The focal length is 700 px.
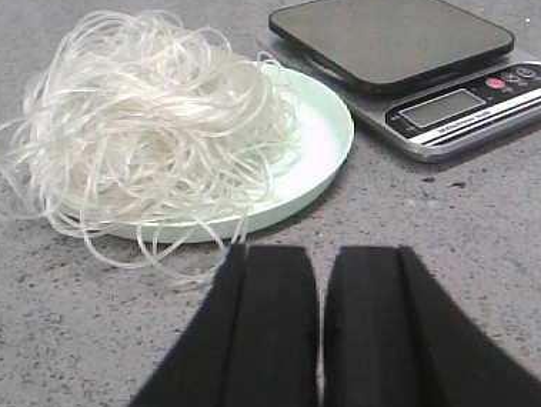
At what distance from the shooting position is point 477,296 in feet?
1.062

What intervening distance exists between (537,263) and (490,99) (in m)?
0.130

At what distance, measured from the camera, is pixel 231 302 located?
0.098m

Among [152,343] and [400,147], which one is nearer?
[152,343]

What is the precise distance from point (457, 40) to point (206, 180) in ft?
0.718

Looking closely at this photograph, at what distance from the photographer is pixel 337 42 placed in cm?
46.8

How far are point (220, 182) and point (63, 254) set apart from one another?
0.085 m

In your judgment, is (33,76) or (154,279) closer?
(154,279)

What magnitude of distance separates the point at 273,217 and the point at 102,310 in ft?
0.302

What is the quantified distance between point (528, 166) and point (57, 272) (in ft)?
0.869

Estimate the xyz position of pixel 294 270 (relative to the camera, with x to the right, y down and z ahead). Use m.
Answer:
(0.004, 0.010, 0.108)

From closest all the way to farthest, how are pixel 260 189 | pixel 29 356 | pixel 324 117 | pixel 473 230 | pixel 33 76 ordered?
pixel 29 356 < pixel 473 230 < pixel 260 189 < pixel 324 117 < pixel 33 76

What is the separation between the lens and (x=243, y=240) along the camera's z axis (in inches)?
14.28

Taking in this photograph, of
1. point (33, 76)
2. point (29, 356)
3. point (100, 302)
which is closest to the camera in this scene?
point (29, 356)

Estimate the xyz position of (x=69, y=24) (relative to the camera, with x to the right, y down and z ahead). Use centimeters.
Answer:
(-17.4, -15.5, 61.1)

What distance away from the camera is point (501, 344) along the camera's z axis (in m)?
0.300

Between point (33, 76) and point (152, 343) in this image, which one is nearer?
point (152, 343)

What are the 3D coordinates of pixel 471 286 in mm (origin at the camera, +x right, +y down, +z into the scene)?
(95, 39, 329)

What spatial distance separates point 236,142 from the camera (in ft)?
1.211

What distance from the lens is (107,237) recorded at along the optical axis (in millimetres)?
374

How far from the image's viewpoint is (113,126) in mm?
346

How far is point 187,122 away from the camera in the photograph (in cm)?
35.2

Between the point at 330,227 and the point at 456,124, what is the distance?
0.344ft
